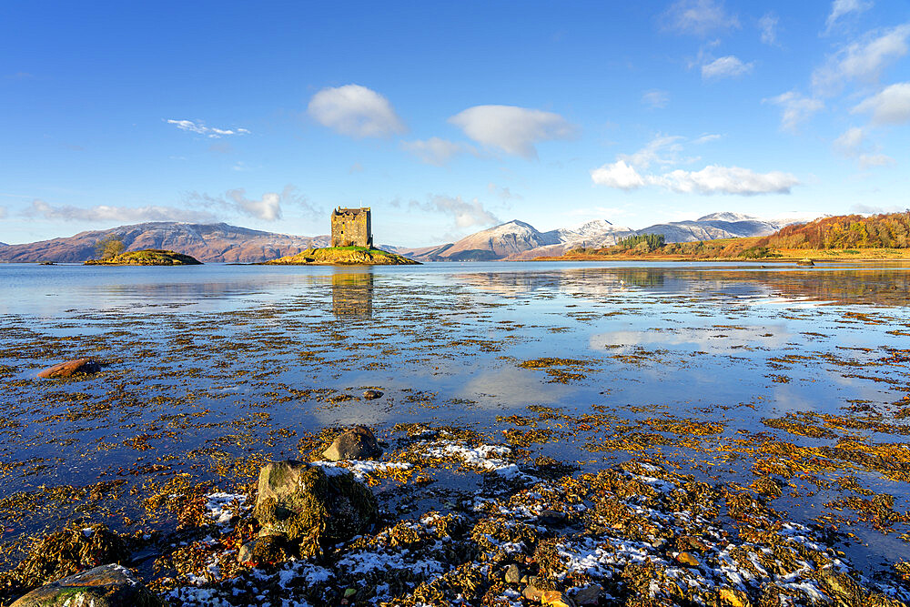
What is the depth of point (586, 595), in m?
5.621
